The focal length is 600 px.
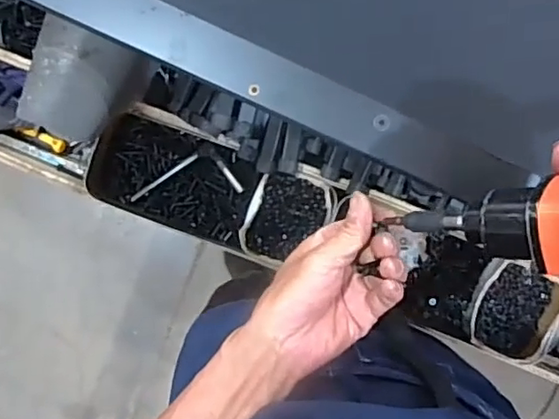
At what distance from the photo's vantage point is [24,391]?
149.1 cm

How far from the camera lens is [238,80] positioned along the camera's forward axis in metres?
0.506

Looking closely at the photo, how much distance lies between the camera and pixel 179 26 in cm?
50.5

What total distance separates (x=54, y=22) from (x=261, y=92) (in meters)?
0.220

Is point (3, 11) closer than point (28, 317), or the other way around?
point (3, 11)

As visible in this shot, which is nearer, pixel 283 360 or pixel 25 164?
pixel 283 360

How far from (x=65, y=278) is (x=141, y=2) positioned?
3.602 feet

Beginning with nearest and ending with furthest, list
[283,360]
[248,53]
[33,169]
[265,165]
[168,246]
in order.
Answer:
[283,360], [248,53], [265,165], [33,169], [168,246]

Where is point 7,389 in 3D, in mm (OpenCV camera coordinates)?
(-676, 447, 1492)

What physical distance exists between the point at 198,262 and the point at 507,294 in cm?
82.6

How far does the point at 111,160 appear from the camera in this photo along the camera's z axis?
810 millimetres

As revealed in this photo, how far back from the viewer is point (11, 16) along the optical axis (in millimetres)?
845

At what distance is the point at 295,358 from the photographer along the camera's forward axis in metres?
0.426

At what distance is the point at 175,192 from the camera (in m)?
0.813

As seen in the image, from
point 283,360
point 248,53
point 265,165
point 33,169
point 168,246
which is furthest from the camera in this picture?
point 168,246

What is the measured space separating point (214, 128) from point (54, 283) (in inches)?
36.13

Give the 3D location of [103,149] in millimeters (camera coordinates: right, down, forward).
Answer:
(-234, -80, 804)

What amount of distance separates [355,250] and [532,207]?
0.141 meters

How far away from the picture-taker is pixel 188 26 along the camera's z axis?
50.5 centimetres

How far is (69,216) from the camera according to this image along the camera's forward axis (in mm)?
1457

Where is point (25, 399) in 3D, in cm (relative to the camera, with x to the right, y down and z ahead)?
(-63.3, 47.2, 149.2)

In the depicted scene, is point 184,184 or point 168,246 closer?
point 184,184

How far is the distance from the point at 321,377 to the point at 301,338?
0.251 feet
